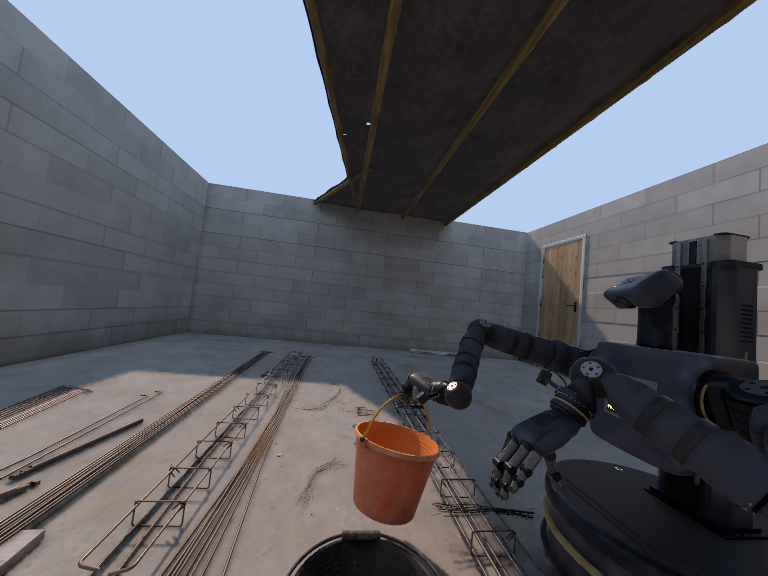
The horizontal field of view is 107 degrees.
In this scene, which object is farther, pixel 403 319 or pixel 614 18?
pixel 403 319

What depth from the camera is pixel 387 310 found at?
495.4 centimetres

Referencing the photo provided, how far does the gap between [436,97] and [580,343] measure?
3727 millimetres

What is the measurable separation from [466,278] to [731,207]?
10.299 ft

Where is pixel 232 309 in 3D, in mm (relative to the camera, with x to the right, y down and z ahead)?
(-2422, 344, 4581)

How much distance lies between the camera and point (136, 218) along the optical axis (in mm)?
3155

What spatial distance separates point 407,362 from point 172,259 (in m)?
3.488

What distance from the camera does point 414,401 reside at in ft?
2.893

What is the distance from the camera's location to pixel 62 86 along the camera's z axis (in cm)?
222.5

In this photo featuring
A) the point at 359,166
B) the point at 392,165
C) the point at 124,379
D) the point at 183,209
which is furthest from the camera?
the point at 183,209

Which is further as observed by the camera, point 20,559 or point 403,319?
point 403,319

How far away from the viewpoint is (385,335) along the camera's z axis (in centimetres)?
492.7

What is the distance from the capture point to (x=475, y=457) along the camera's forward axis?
1.457 m

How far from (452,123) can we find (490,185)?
138.6 cm

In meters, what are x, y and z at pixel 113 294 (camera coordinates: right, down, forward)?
(-2.795, 0.067, 2.960)

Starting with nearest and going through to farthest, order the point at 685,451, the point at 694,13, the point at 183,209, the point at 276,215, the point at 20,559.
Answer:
the point at 685,451 < the point at 20,559 < the point at 694,13 < the point at 183,209 < the point at 276,215

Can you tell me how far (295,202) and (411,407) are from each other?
4.051m

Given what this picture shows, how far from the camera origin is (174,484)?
1006mm

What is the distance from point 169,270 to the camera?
12.665 ft

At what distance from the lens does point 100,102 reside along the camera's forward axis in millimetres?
2562

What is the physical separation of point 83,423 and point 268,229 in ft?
12.292

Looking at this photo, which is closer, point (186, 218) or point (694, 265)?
point (694, 265)

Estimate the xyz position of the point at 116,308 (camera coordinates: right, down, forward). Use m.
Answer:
(-2.821, 0.216, 3.022)
